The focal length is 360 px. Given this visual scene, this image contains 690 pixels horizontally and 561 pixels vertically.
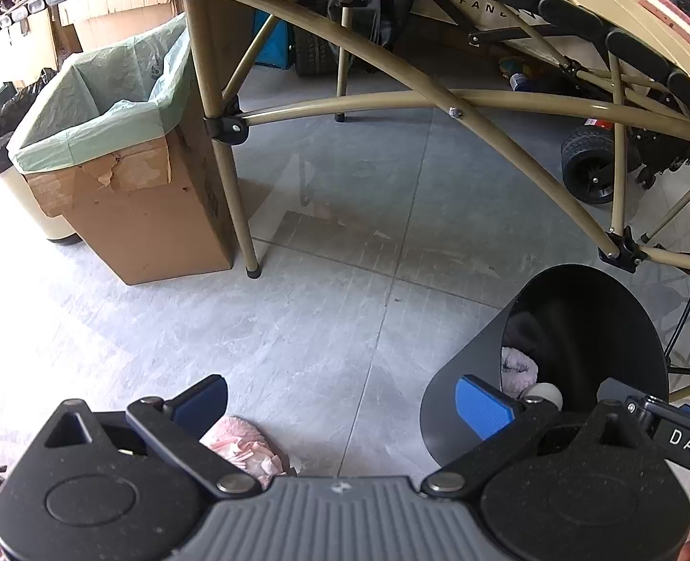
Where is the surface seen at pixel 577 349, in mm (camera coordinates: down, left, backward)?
(87, -301, -388)

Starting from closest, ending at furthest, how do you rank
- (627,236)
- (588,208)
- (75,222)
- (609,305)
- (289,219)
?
1. (627,236)
2. (609,305)
3. (75,222)
4. (289,219)
5. (588,208)

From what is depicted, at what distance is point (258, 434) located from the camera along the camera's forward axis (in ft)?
1.494

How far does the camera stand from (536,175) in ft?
0.764

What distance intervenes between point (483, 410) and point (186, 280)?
1.836ft

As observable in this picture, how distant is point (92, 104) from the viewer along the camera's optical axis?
40.6 centimetres

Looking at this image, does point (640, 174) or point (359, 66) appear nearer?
point (359, 66)

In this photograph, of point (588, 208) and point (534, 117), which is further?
point (534, 117)

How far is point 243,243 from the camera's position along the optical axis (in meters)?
0.489

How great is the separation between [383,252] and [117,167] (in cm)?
43.6

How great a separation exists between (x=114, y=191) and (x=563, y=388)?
0.643 metres

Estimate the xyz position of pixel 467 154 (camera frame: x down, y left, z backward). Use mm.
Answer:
(-287, -277, -744)

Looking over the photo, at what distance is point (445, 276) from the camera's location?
1.972 ft

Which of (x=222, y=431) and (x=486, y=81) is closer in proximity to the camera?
(x=222, y=431)

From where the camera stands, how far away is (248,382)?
0.502 metres

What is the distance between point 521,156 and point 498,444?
0.222 m

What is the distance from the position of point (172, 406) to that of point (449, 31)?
130.8cm

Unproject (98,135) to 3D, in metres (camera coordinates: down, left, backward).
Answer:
(-0.145, 0.244, -0.273)

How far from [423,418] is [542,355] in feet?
0.640

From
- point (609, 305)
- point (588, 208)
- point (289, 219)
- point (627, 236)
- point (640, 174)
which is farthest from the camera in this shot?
point (640, 174)

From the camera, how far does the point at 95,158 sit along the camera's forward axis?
0.961 ft

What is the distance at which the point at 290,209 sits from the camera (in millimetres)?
645

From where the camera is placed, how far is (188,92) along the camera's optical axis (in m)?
0.322
